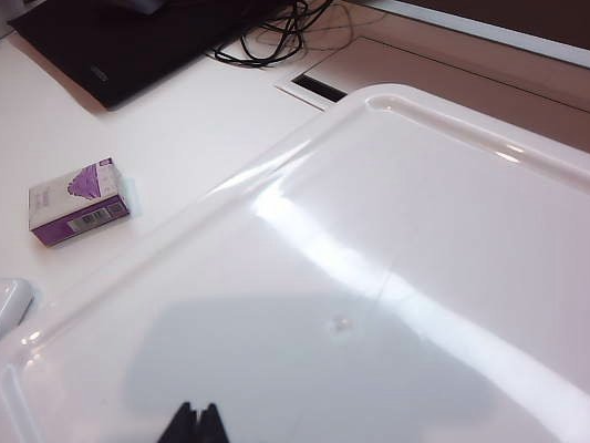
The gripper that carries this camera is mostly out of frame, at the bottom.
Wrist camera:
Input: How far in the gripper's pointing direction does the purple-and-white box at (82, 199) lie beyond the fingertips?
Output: Approximately 11.5 inches.
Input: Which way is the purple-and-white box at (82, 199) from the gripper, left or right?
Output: Left.
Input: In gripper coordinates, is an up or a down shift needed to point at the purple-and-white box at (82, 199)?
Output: Down.
